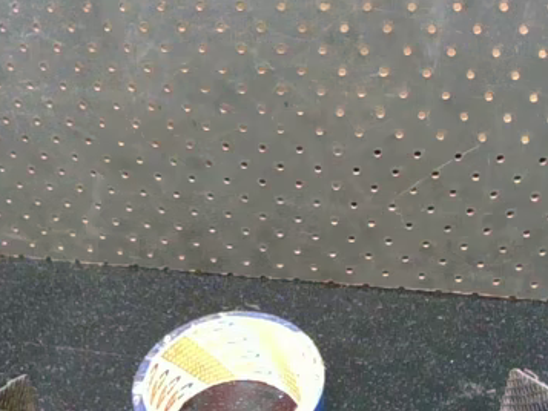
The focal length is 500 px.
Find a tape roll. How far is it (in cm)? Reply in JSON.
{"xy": [238, 350], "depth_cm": 27.5}
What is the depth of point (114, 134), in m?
0.36
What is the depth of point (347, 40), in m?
0.30
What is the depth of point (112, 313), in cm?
35.7
